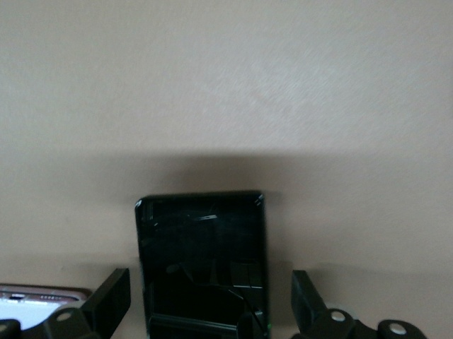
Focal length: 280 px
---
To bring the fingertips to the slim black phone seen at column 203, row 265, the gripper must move 0.1 inches to the left, 0.5 inches up and 0.6 inches back.
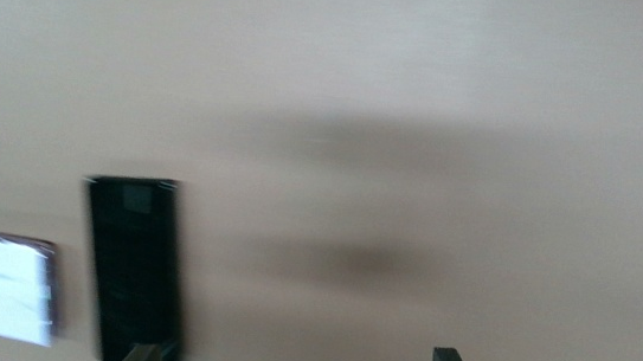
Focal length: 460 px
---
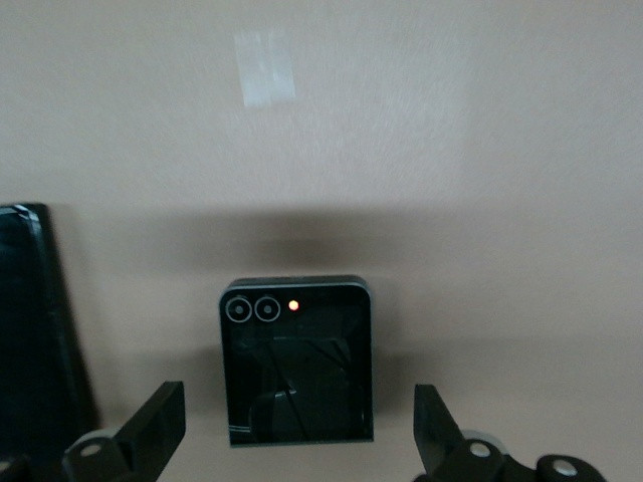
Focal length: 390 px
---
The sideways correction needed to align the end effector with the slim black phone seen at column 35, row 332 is 5.0 inches to the left.
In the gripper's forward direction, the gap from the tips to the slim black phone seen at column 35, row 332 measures 0.8 inches.
